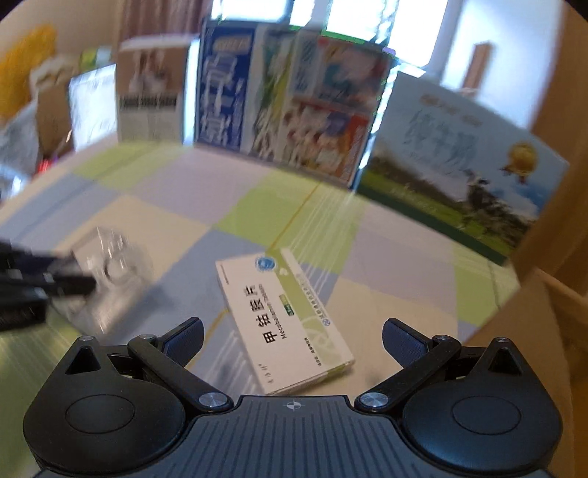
- Is the point at (379, 299) or the point at (117, 163) the nearer one? Return JSON.
- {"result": "point at (379, 299)"}
- Tell me the distance between the camera and the point at (222, 382). Give it in inches. Return JSON.
- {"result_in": 6.3}
- the point at (419, 113) further from lens than the point at (357, 279)
Return JSON.
- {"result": true}
- What's the distance from my viewpoint to the point at (81, 323)? Give it in inches. Return JSON.
- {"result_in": 5.9}
- Depth to the point at (112, 217), please. Give it in inches. Return JSON.
- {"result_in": 9.6}
- Can you measure the point at (357, 279) to the point at (112, 217)? Give it in inches. Return JSON.
- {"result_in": 10.2}
